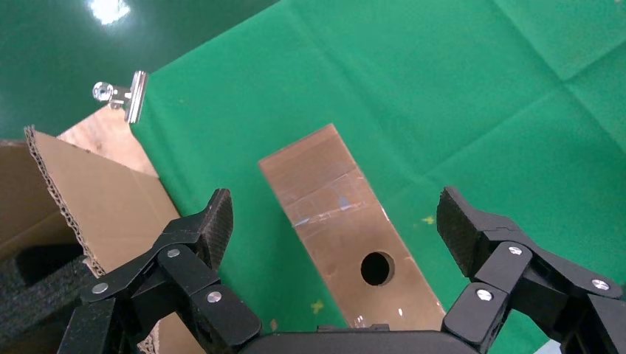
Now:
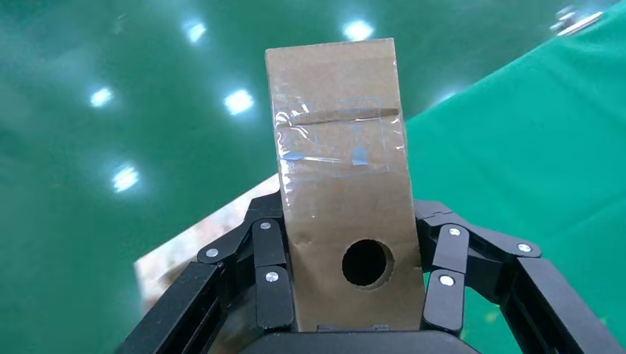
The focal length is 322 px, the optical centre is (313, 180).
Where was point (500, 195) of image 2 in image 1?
[365, 130]
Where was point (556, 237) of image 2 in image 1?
[426, 182]
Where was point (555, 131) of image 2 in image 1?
[432, 43]
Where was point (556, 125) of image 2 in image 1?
[434, 34]
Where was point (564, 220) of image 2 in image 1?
[435, 159]
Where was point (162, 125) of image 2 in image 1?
out of view
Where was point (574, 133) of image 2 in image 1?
[453, 46]
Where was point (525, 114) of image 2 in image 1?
[399, 18]
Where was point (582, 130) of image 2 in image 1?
[462, 42]
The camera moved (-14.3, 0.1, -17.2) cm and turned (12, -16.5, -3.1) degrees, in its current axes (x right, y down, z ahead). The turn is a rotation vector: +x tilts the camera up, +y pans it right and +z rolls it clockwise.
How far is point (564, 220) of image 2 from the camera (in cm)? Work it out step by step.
In image 1: (435, 159)
Lens distortion: small
Without the rotation = (435, 159) rotated by (-12, 16.5, 3.1) degrees = (560, 240)
Shift in y = 240 - 220 = 20 px
Pixels from centre = 240 - 180 = 60 px
Depth = (focal length * move down - pixels from centre * move ahead) / shift = (322 * 0.1 - 60 * (-17.2)) / 20 = (32.2 - (-1032)) / 20 = 1064.2 / 20 = 53.2 cm
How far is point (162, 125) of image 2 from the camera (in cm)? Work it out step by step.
In image 1: out of view, so can't triangulate
Depth ≈ 67.7 cm
